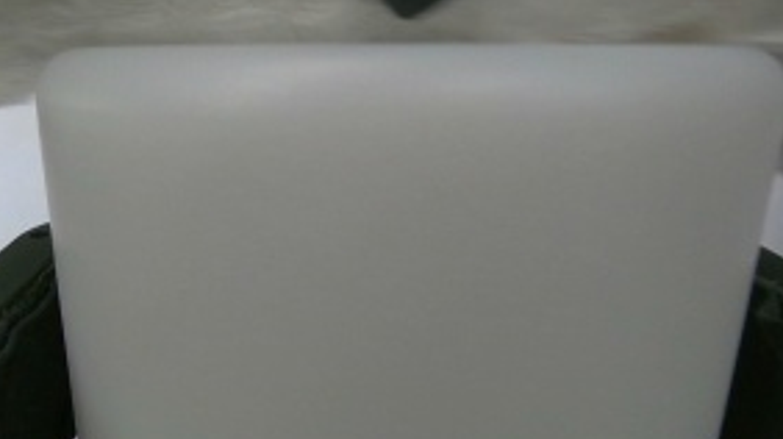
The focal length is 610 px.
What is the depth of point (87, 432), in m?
0.073
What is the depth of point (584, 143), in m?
0.056
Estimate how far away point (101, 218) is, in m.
0.060
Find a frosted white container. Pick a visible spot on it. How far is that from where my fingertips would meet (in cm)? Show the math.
Where the fingertips would meet: pixel (359, 273), depth ≈ 11.4 cm
Frosted white container: pixel (406, 318), depth ≈ 6.0 cm
Forward = object depth - fingertip depth = 6.0 - 11.4 = -5.4 cm
Right of the fingertips ≈ 0.0 cm
Down from the fingertips ≈ 0.1 cm
Distance = sqrt(forward^2 + right^2 + down^2) = sqrt((-5.4)^2 + 0.0^2 + 0.1^2) = 5.4 cm
